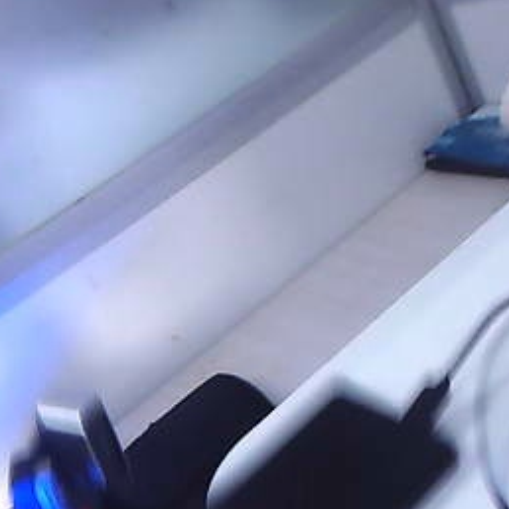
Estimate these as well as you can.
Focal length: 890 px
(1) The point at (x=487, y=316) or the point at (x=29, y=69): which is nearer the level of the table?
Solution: the point at (x=487, y=316)
